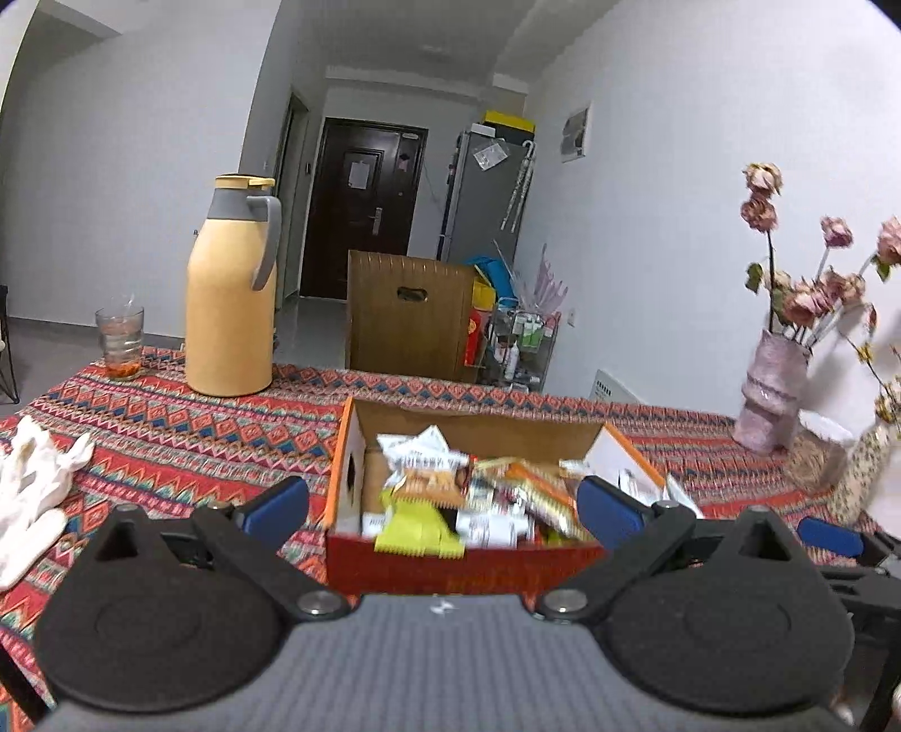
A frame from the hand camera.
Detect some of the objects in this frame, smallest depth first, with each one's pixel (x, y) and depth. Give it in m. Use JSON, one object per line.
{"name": "green snack packet", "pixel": [414, 528], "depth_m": 0.273}
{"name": "cardboard box", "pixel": [360, 471], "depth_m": 0.437}
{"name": "drinking glass", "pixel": [120, 327], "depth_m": 0.491}
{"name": "yellow thermos jug", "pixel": [231, 277], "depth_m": 0.495}
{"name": "dried pink flower", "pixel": [765, 179], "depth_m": 0.500}
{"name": "dried pink flower", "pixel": [758, 212], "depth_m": 0.536}
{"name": "pink vase", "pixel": [773, 387], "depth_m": 0.634}
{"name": "cardboard box", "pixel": [407, 316], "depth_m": 1.230}
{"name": "gray refrigerator", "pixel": [478, 201], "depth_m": 2.926}
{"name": "dark brown door", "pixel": [366, 182], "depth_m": 4.404}

